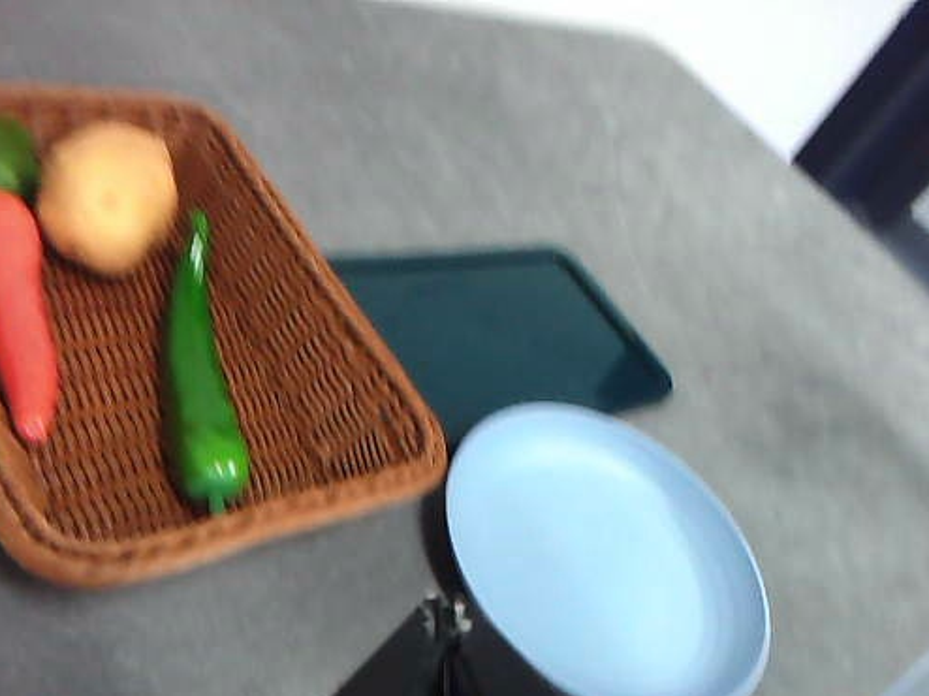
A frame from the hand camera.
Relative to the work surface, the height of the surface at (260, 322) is 21 mm.
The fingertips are 230 mm off the work surface.
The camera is 337 mm above the work surface.
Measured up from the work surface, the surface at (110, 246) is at 44 mm.
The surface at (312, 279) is 57 mm above the work surface.
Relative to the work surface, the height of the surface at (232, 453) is 47 mm.
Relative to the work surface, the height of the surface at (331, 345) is 48 mm.
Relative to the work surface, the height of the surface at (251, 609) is 0 mm.
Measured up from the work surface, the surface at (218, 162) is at 50 mm.
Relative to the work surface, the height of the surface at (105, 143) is 68 mm.
